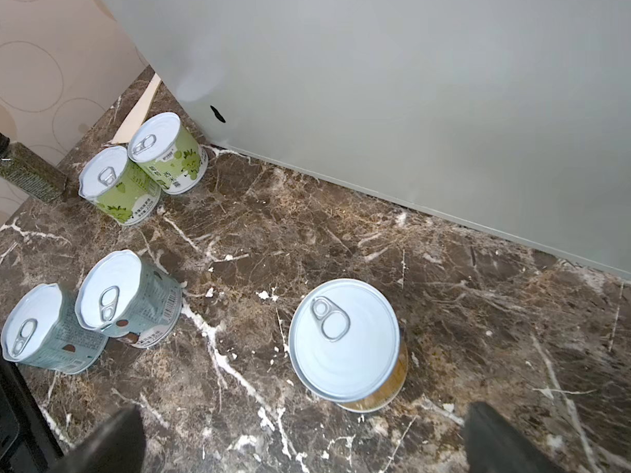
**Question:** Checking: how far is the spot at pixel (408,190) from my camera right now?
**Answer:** 30.5 centimetres

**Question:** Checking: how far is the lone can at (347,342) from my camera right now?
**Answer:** 23.1 centimetres

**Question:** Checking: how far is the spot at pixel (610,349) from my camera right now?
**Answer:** 23.7 centimetres

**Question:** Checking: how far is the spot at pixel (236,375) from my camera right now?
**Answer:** 30.8 centimetres

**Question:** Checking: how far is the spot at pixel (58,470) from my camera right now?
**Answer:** 7.0 centimetres

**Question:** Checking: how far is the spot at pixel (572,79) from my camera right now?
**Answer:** 15.8 centimetres

